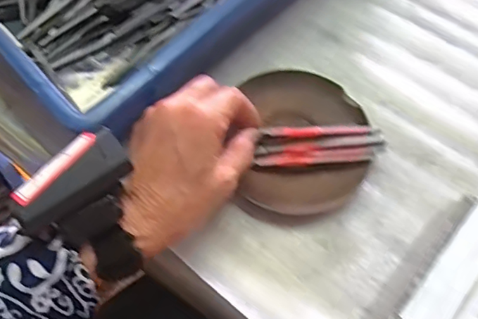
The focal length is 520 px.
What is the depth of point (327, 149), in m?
0.366
